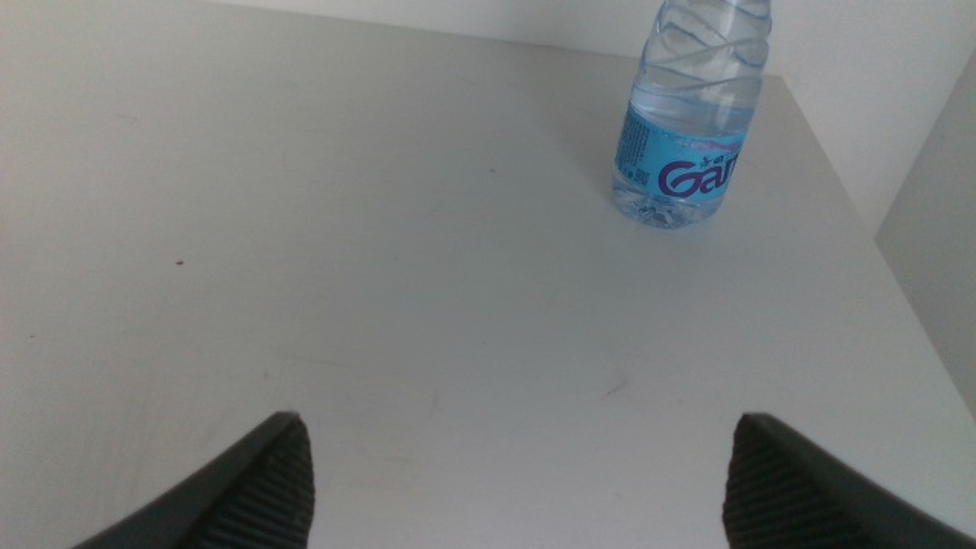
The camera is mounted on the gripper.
Tell me the sideways offset of the bottle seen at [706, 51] relative to the end effector. A rough figure will do. Reply in plain English.
Answer:
My estimate is 10 cm to the right.
In the wrist cam, what up/down offset separates the end effector's pointing axis from the bottle? A rough figure will do. Reply in plain English.
Answer:
6 cm up in the tool frame.
i need the depth for the bottle
A rough figure will do. Reply in plain English.
Answer:
The camera is 34 cm from the bottle.
